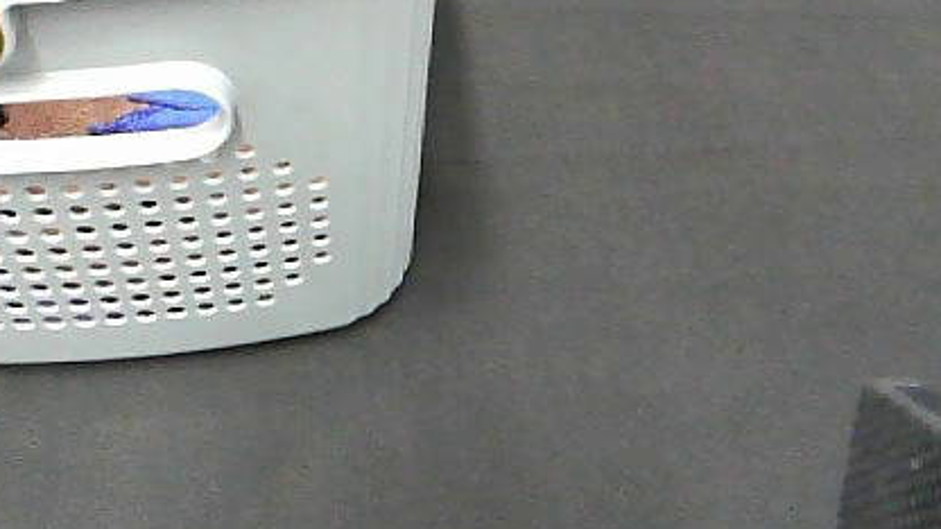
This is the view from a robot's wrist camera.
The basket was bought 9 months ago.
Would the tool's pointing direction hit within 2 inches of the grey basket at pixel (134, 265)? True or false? false
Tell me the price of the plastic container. Can't tell from the photo.
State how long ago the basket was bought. 9 months ago.
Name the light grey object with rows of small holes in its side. A plastic basket.
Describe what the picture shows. Part of a light grey perforated plastic basket, with something brown and blue visible through its handle opening, sits on a dark grey surface, with a dark object at the lower right corner.
